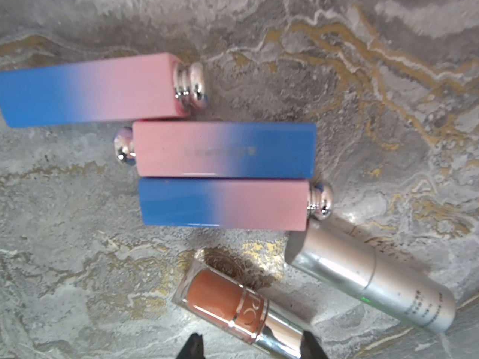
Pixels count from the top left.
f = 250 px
Prompt: Would the silver tube sit on the left once the photo is rotated through 180 degrees?
Options: no | yes
Response: yes

Prompt: In the camera view, does sliding the orange lipstick away from the silver tube mean moving it left or right?
Options: left | right
Response: left

